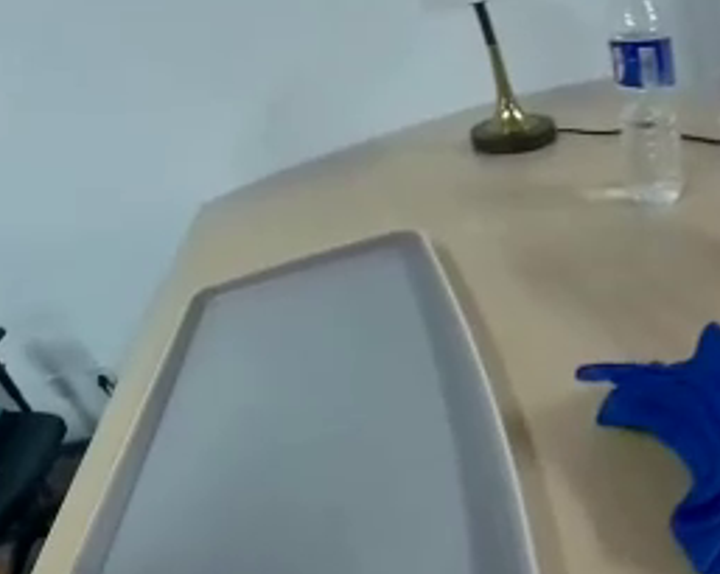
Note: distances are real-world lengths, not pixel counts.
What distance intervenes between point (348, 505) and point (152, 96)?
91.0 centimetres

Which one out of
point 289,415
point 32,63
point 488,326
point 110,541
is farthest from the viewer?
point 32,63

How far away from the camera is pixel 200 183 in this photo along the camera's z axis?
36.80 inches

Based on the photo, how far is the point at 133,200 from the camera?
0.924 metres

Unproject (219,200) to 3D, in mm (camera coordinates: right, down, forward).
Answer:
(-294, -203, 933)

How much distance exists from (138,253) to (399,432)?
0.932 metres

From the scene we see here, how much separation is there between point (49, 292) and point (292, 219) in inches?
32.17

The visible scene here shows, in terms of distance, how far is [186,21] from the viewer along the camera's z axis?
0.785m

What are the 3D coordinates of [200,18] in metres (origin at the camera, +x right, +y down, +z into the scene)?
(-0.259, -0.551, 0.788)

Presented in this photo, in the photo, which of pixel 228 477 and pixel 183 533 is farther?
pixel 228 477

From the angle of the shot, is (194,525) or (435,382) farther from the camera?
(435,382)

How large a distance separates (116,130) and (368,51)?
547 mm

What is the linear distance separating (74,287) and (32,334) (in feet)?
0.884

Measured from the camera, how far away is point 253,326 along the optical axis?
0.416 meters

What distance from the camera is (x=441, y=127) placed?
2.898ft

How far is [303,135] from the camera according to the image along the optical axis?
36.53 inches

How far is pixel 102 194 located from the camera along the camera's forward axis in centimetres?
90.3

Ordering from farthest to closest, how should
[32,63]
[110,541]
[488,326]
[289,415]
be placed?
1. [32,63]
2. [488,326]
3. [289,415]
4. [110,541]

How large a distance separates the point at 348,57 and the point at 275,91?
157 millimetres

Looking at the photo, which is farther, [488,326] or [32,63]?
[32,63]

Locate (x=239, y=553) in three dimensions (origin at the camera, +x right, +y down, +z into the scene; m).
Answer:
(-0.058, 0.152, 0.207)

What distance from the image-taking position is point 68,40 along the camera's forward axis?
74.3 centimetres

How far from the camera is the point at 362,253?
1.588 feet
